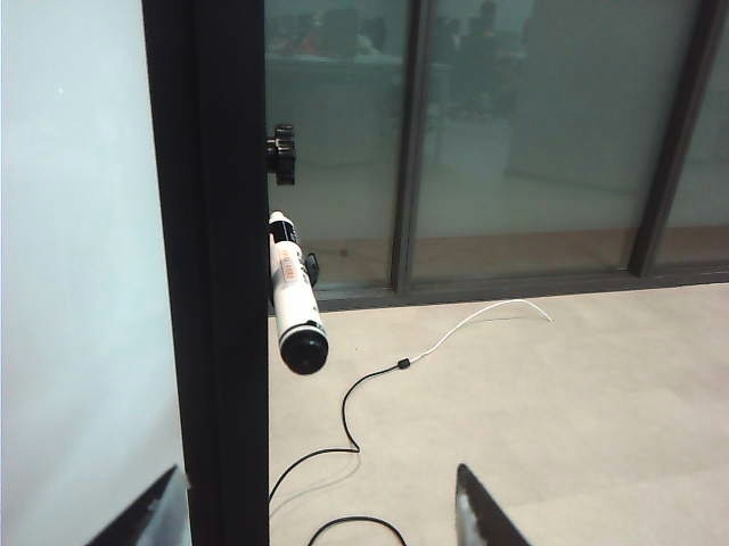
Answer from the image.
Q: Estimate the camera's range to the spot at pixel (113,50).
A: 8.3 centimetres
B: 11.8 centimetres
C: 16.7 centimetres
D: 5.9 centimetres
A: C
Q: What's the distance from my viewpoint to the spot at pixel (101,31)?
A: 16.4 centimetres
B: 9.4 centimetres
C: 28.9 centimetres
A: A
Q: Which is nearer to the camera, would you say: the spot at pixel (121,420) or the spot at pixel (541,482)?
A: the spot at pixel (541,482)
B: the spot at pixel (121,420)
A: B
Q: Compute the depth of the spot at pixel (373,488) in camera coordinates.
A: 574.0 centimetres
B: 54.6 centimetres
C: 119.6 centimetres
D: 262.0 centimetres
A: C
Q: Please compute the straight-line distance between the spot at pixel (121,420) and the spot at pixel (541,482).
A: 32.4 centimetres
B: 240.1 centimetres
C: 63.1 centimetres
D: 123.1 centimetres
A: D
Q: Let me know the depth of the spot at pixel (393,105).
A: 338.7 centimetres
B: 169.7 centimetres
A: B
Q: How far into the scene is the spot at pixel (653,403), counting from the camera?
A: 156.9 centimetres
B: 91.6 centimetres
A: A
